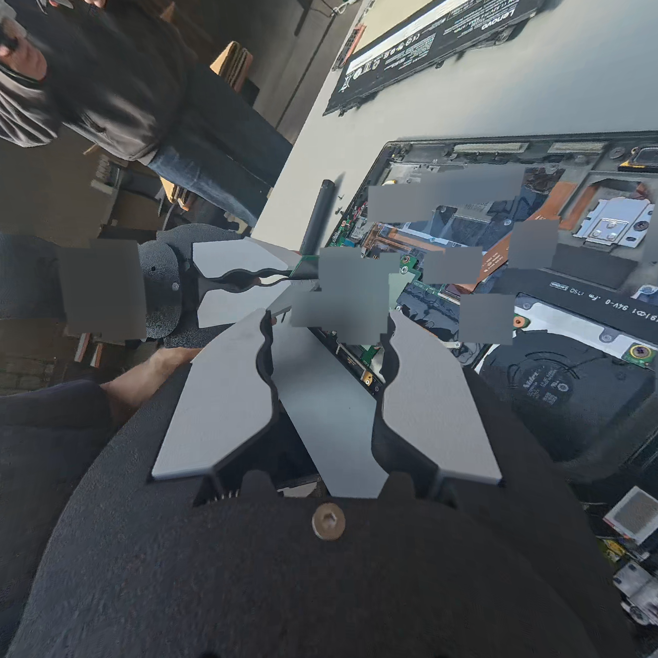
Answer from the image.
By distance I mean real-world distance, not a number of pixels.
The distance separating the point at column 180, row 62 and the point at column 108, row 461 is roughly 1.18 meters.
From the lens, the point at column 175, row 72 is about 0.81 meters away.
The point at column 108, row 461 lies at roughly 0.06 meters from the camera.
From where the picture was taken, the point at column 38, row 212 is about 3.71 meters away.
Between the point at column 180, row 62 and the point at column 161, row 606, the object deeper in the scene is the point at column 180, row 62.
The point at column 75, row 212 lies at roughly 3.95 meters from the camera.
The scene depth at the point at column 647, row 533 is 0.11 meters.
